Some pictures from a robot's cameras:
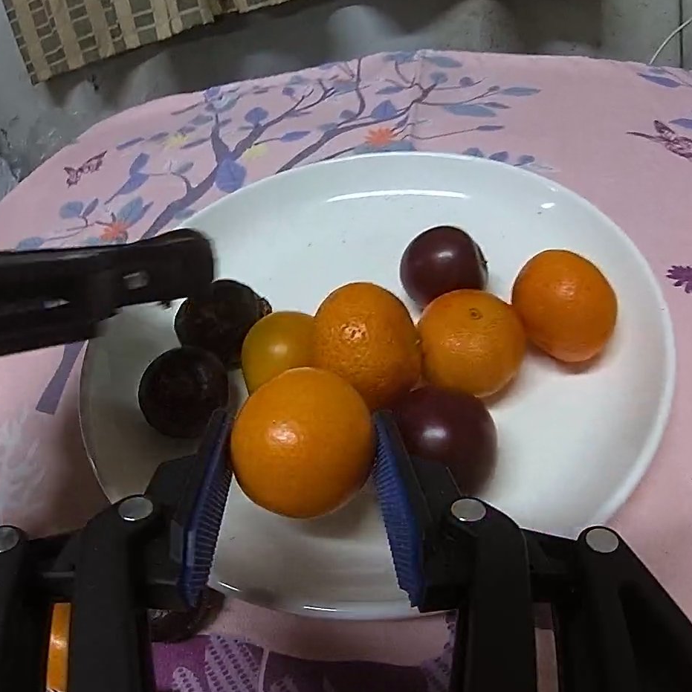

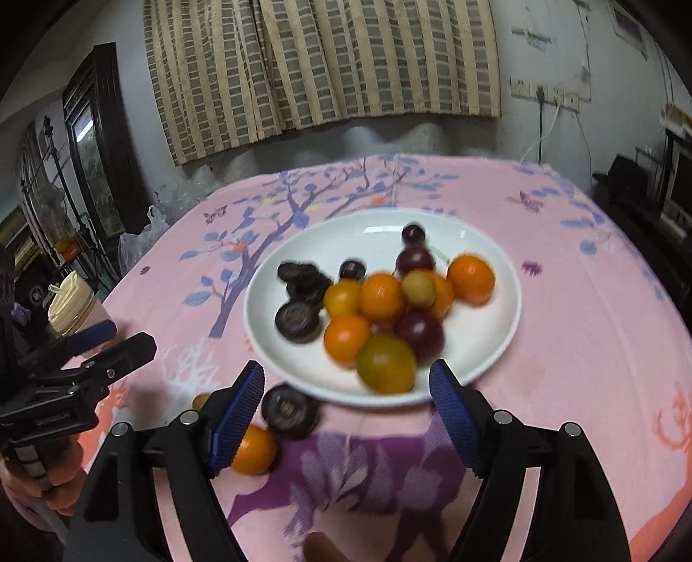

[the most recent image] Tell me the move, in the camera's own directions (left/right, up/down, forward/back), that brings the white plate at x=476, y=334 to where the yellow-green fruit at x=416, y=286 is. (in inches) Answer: Left: 2.3 inches, up: 1.6 inches, back: 0.6 inches.
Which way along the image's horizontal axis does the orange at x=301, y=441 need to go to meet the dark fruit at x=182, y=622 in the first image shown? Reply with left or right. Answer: Left.
